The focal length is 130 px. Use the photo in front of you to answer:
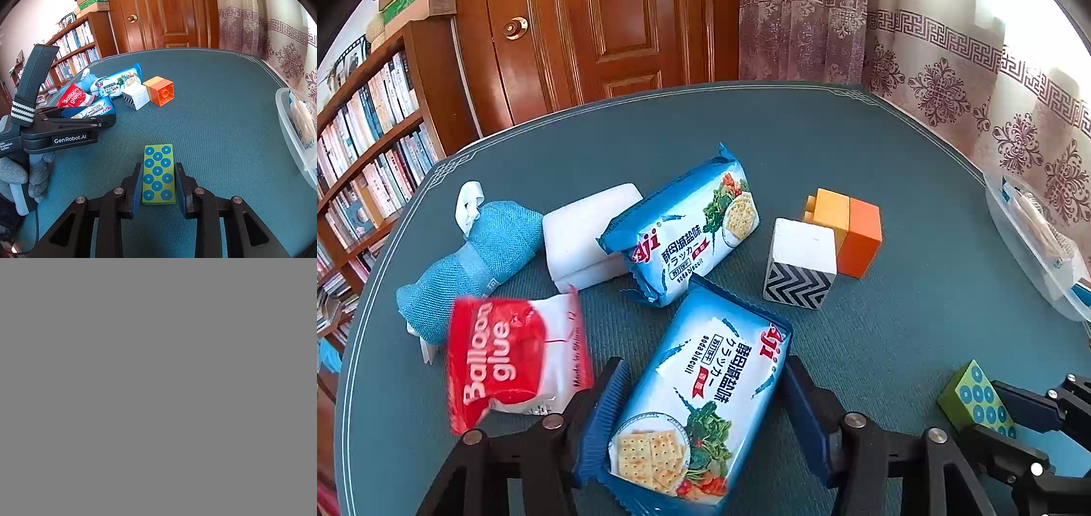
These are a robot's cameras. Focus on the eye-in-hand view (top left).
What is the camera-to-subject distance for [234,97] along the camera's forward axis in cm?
19.0

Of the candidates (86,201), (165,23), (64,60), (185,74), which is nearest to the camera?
(86,201)

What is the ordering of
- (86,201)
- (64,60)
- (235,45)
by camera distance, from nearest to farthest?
1. (86,201)
2. (235,45)
3. (64,60)

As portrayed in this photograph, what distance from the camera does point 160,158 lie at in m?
0.121

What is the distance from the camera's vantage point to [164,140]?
153 mm

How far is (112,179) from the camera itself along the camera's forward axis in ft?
0.416

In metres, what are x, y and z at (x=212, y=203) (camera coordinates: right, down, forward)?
(0.032, 0.044, 0.062)

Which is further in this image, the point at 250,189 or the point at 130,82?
the point at 130,82

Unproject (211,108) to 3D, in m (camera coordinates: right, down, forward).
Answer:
(0.078, -0.030, 0.178)

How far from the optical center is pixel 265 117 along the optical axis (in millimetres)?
151

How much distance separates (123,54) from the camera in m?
0.476

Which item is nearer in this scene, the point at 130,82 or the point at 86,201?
the point at 86,201

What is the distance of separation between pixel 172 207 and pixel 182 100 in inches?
6.13

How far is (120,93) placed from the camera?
0.222 meters

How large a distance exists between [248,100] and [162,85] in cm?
15.3

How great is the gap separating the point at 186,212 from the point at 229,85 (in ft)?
0.783

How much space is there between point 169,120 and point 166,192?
9.9 centimetres

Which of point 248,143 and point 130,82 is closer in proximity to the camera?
point 248,143

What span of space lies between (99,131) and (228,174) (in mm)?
183

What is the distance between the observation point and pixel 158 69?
0.976ft

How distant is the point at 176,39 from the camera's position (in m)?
0.775

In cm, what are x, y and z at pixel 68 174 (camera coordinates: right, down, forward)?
(-12.4, 6.1, 13.5)

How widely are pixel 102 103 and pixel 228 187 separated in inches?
8.21
